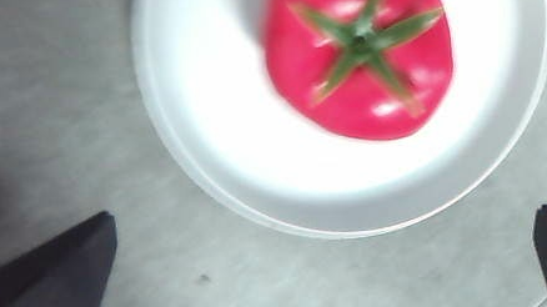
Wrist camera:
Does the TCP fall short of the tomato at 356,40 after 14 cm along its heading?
no
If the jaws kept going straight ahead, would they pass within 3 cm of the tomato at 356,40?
yes
